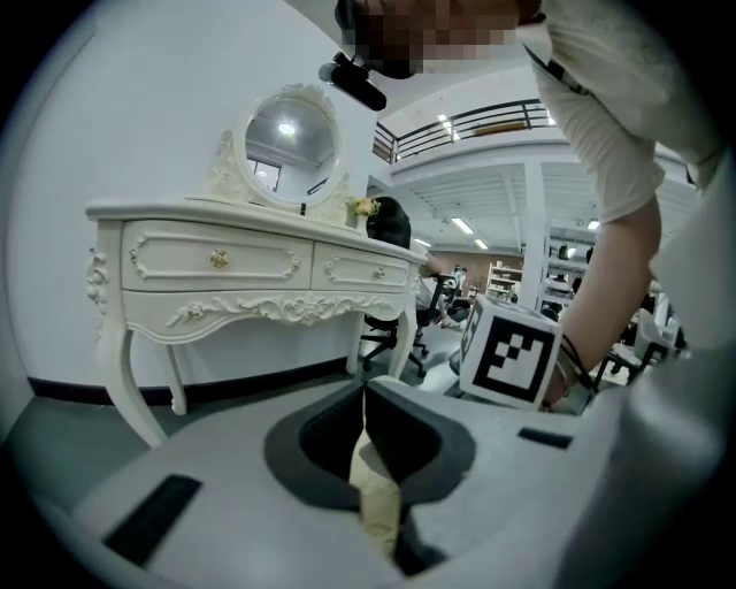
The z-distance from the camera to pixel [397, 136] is 305.2 centimeters.
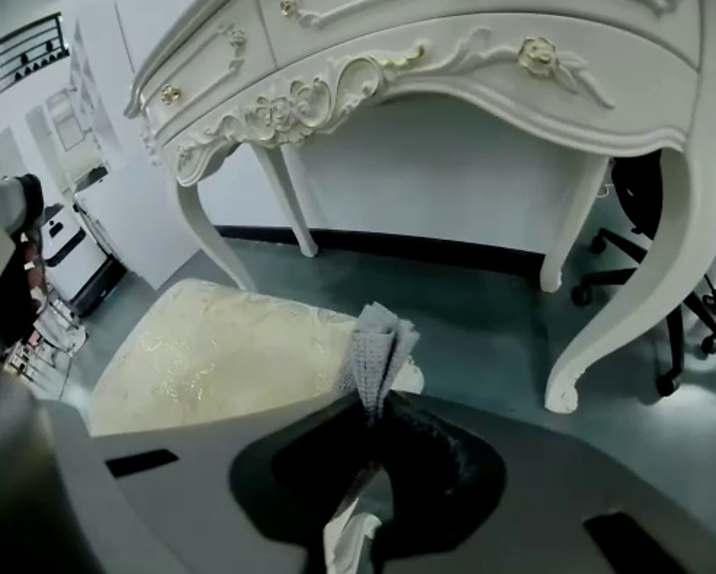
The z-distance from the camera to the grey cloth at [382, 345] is 10.1 centimeters.
